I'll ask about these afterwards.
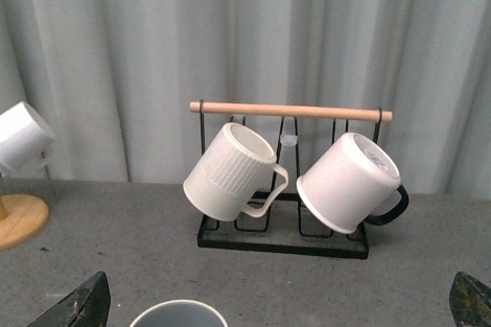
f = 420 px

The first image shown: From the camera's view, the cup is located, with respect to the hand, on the right.
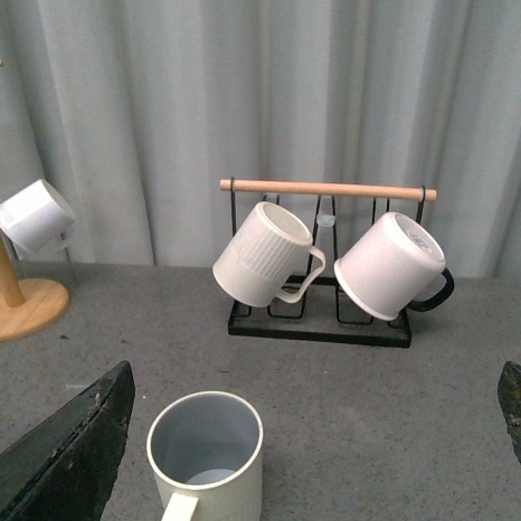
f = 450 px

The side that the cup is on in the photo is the right.
